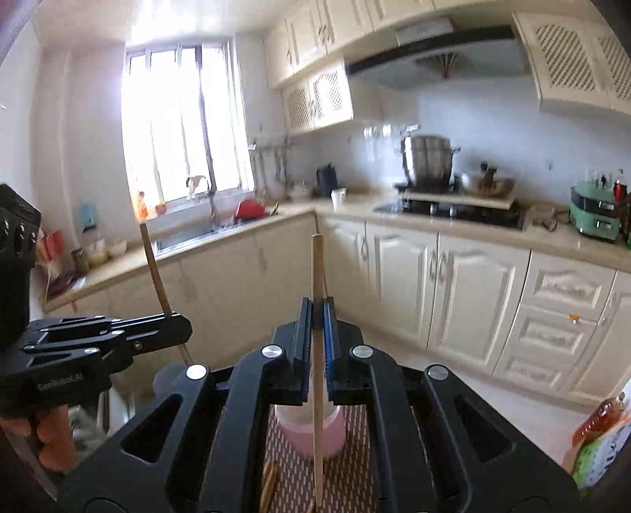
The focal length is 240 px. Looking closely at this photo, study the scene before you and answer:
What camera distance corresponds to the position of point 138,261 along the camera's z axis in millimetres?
970

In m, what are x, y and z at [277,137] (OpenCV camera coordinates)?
(-0.312, -0.869, 1.825)

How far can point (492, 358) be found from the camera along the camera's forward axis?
2.785 ft

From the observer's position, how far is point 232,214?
1690 millimetres

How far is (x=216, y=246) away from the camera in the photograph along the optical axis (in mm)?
1147

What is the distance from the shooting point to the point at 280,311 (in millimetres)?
1464

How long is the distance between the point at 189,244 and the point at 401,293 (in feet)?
3.658

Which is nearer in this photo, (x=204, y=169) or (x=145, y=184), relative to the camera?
(x=145, y=184)

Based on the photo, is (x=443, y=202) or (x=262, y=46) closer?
(x=443, y=202)

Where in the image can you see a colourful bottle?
[601, 419]

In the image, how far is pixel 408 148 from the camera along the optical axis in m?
1.121

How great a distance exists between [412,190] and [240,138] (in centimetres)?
132.2

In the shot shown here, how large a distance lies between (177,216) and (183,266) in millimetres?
578

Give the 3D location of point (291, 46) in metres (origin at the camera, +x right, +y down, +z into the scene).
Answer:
(-0.185, -1.459, 1.347)

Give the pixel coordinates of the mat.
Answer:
(355, 474)

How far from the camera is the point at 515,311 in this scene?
0.724 meters

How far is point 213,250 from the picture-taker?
1141 mm

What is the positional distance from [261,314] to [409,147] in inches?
49.12

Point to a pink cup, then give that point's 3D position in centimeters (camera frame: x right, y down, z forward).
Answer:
(335,430), at (2.5, 23.6, 24.0)

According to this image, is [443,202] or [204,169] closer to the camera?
[443,202]
